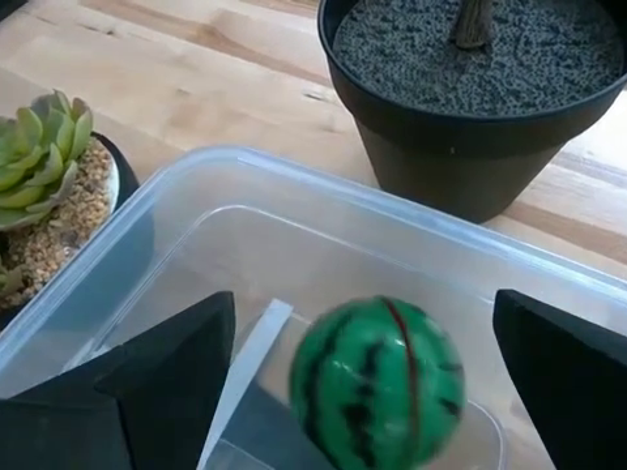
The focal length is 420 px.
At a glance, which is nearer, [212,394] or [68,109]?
[212,394]

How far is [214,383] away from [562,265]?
9.7 cm

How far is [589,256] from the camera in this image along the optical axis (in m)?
0.202

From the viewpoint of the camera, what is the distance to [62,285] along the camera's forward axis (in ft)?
0.439

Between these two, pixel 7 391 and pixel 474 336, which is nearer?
pixel 7 391

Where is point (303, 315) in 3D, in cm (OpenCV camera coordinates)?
(-0.4, 3.9, 20.6)

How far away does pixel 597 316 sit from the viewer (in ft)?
0.367

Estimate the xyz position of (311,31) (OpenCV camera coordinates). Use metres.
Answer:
(-0.001, -0.154, 0.321)

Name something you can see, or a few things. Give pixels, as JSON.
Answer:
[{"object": "clear tupperware", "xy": [297, 176]}, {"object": "dark green striped ball", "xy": [376, 383]}]

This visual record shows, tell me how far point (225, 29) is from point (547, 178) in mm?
264

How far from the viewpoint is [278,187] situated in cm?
15.4

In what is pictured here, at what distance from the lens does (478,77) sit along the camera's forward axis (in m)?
0.159

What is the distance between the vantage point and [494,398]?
0.585ft

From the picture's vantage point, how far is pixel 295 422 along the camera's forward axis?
183 millimetres

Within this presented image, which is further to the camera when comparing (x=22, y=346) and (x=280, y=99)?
(x=280, y=99)

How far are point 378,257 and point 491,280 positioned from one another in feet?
0.132

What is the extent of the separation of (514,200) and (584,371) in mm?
162

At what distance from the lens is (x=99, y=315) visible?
145 mm
